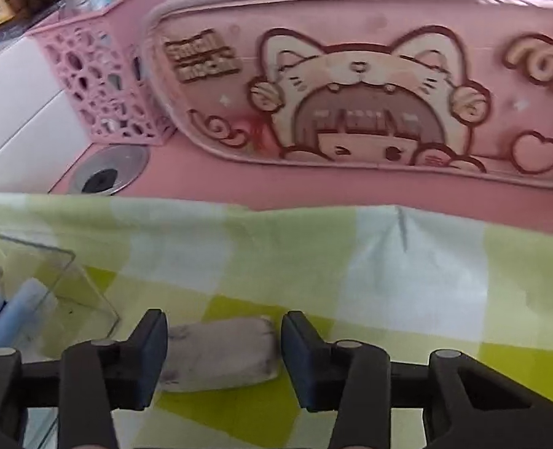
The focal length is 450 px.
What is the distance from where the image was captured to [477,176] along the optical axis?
7.72 inches

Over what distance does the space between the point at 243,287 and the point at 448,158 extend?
10.6 cm

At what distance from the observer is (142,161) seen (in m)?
0.283

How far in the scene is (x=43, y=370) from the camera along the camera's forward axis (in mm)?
83

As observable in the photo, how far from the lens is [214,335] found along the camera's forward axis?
0.161 meters

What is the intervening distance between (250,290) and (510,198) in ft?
0.410

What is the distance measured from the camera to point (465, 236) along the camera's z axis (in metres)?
0.158

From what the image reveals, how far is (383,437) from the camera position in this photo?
0.064 meters

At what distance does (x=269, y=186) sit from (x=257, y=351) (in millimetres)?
100

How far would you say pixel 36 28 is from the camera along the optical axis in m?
0.249

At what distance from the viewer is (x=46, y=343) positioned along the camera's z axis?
0.158 metres

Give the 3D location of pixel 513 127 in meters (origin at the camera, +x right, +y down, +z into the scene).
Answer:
(0.101, -0.040, 0.172)

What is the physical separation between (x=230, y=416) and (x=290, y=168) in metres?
0.130

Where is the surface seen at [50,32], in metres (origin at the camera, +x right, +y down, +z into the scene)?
(-0.140, -0.123, 0.246)

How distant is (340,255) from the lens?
0.185 m

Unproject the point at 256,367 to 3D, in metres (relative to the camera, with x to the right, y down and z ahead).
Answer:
(-0.006, 0.049, 0.153)

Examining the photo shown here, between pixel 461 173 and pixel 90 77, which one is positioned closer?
pixel 461 173

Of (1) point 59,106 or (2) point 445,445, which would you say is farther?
(1) point 59,106

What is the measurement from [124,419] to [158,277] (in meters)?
0.070

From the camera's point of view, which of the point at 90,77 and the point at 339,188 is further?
the point at 90,77

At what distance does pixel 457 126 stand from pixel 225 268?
116 millimetres

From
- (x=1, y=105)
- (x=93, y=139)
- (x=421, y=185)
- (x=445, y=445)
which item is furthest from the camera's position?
(x=93, y=139)

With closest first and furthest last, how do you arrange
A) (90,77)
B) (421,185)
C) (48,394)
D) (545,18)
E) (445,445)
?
1. (445,445)
2. (48,394)
3. (545,18)
4. (421,185)
5. (90,77)
